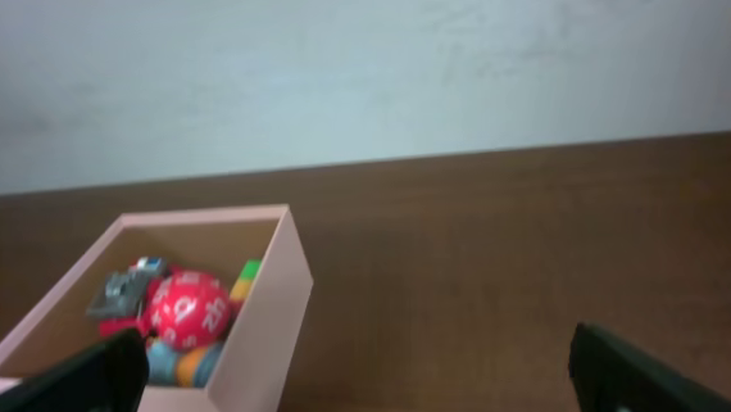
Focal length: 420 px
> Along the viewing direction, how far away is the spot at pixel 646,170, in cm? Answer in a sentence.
In camera coordinates, the spot at pixel 646,170 has a depth of 52.5 cm.
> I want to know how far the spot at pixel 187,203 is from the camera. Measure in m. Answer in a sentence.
In this image, the depth of the spot at pixel 187,203 is roughly 0.632 m.
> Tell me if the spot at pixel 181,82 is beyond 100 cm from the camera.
No
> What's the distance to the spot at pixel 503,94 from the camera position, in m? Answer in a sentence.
Looking through the camera, the spot at pixel 503,94 is about 0.576 m away.
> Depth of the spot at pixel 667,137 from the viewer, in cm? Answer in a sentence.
The camera is separated from the spot at pixel 667,137 by 57.8 cm.
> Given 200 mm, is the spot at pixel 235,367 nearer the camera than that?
No
